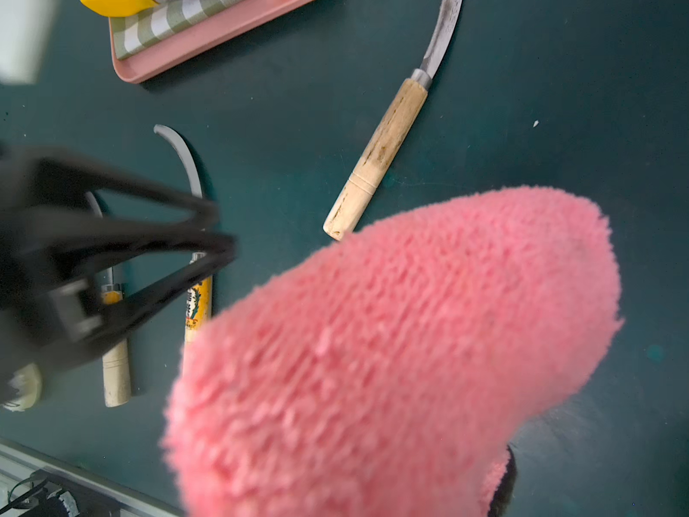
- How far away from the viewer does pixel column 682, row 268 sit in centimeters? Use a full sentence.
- The distance from the camera to pixel column 682, row 268 is 17 centimeters.
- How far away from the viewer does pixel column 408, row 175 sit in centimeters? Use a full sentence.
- The distance from the camera to pixel column 408, row 175 is 24 centimeters.
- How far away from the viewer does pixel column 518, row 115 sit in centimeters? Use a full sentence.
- The distance from the camera to pixel column 518, row 115 is 20 centimeters.
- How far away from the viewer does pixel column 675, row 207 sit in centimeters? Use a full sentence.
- The distance from the camera to pixel column 675, row 207 is 17 centimeters.
